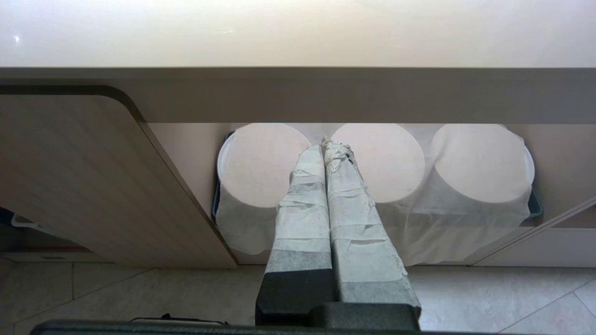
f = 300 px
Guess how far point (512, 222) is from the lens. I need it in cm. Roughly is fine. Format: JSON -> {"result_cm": 73}
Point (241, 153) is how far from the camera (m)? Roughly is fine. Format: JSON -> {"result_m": 0.74}
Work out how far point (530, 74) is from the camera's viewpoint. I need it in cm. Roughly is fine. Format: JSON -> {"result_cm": 31}
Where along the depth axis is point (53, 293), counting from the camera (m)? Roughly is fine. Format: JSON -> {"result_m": 1.03}
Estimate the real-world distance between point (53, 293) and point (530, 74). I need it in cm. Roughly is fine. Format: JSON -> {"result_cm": 142}
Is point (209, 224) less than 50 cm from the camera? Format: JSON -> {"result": false}
